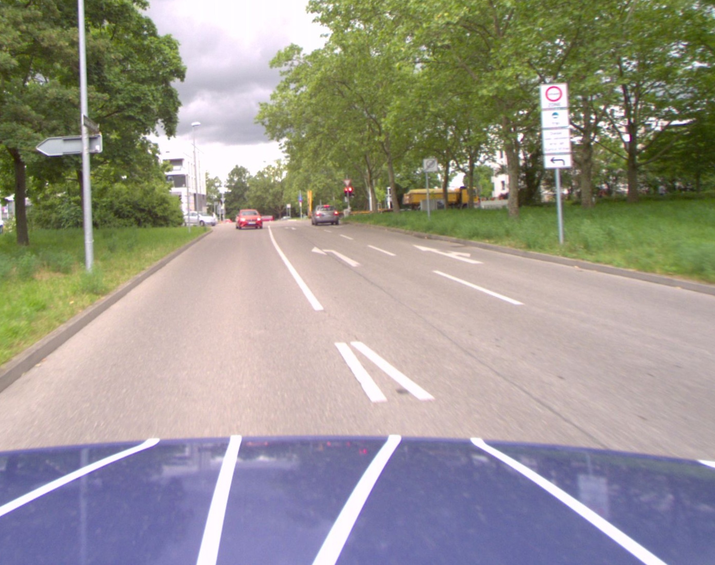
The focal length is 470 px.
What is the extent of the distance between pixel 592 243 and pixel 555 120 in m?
3.11

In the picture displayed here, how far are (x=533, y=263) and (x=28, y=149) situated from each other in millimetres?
11819

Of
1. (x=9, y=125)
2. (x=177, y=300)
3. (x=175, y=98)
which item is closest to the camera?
(x=177, y=300)

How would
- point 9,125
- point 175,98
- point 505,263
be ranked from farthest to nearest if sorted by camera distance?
point 175,98 > point 505,263 > point 9,125

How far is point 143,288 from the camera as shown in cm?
873

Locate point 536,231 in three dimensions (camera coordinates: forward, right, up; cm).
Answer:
(1563, 503, 160)

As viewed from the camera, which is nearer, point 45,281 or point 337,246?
point 45,281

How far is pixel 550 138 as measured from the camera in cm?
1236

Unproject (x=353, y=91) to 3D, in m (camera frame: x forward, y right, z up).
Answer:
(23.90, -0.21, 9.83)

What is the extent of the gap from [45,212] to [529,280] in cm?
3127

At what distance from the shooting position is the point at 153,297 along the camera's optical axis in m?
7.92

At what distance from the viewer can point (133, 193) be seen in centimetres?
2692

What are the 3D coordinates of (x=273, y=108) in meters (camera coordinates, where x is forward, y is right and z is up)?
(33.98, -6.30, 13.13)

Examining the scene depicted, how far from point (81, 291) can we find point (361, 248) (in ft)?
33.9

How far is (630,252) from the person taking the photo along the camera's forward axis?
11167mm

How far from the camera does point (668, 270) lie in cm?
967

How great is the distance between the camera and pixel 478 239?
16.2 meters

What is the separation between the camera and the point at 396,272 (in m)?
10.8

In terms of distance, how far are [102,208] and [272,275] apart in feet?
85.7

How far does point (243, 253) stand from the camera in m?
14.8

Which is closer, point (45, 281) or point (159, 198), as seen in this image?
point (45, 281)

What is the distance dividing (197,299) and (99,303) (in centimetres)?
165

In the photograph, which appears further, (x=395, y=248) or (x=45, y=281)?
(x=395, y=248)
